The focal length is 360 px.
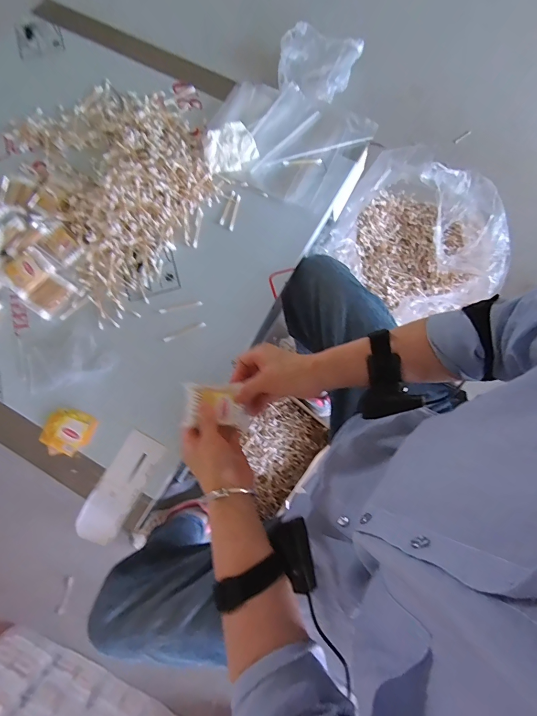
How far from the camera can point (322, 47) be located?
1.18 metres

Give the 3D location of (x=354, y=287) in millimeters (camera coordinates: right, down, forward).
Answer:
(140, -114, 590)

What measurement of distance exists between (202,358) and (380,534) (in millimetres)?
396

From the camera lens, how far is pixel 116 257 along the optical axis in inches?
24.07

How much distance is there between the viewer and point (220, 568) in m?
0.36

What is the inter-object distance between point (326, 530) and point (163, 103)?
78.6 cm

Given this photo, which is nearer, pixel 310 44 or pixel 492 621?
pixel 492 621

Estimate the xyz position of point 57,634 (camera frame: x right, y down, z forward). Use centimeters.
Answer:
(-51.5, 67.2, 88.4)

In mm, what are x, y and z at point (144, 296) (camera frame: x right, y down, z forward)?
(-208, -103, 612)

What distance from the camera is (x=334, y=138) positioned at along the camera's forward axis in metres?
0.67

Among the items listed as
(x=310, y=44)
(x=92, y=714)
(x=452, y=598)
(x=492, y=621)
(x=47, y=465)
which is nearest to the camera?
(x=492, y=621)

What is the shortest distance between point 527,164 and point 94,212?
1.29m

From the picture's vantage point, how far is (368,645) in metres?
0.26

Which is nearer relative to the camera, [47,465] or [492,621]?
[492,621]

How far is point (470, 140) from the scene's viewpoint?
116.6cm

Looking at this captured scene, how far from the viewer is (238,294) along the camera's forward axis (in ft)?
2.01

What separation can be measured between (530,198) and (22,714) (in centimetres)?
188.3

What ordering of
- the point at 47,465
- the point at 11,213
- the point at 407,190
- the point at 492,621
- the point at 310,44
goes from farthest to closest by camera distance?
1. the point at 310,44
2. the point at 407,190
3. the point at 11,213
4. the point at 47,465
5. the point at 492,621

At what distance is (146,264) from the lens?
617 millimetres

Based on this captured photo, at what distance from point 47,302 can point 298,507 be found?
1.670ft

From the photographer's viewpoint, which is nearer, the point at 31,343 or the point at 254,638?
the point at 254,638

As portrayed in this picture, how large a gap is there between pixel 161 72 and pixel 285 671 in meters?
0.95

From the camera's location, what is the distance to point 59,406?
1.860 feet
